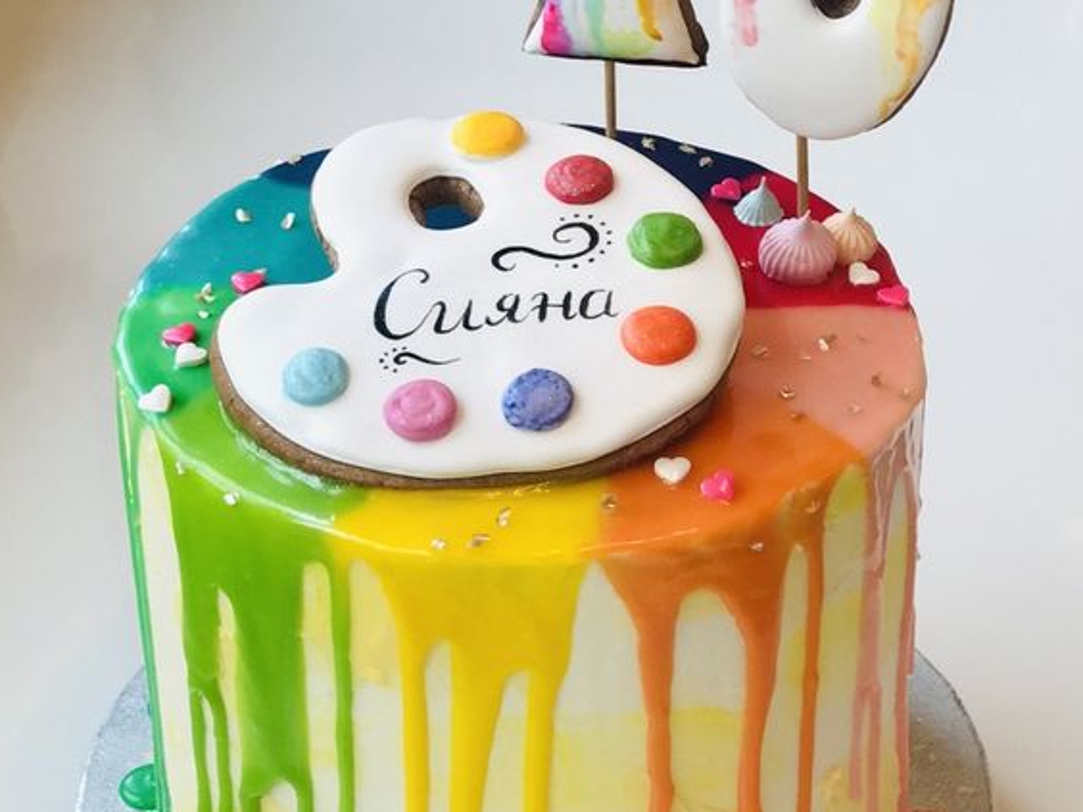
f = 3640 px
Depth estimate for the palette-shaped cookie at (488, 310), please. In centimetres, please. Roughly 78.8 cm.
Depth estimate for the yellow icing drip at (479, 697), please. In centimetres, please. Roughly 77.1 cm.
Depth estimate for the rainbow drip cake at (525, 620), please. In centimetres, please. Roughly 75.8 cm.
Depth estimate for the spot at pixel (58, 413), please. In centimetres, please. Roughly 107.5 cm.
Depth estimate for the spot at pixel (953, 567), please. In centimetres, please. Roughly 101.1 cm.
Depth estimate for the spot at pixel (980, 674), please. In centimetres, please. Roughly 97.6 cm.
